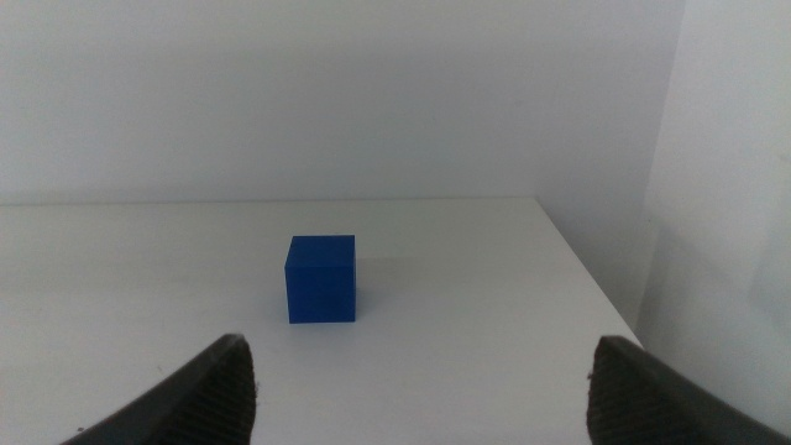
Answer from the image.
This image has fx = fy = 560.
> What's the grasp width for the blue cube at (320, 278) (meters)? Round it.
0.05 m
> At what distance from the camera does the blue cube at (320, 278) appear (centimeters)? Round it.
41 cm
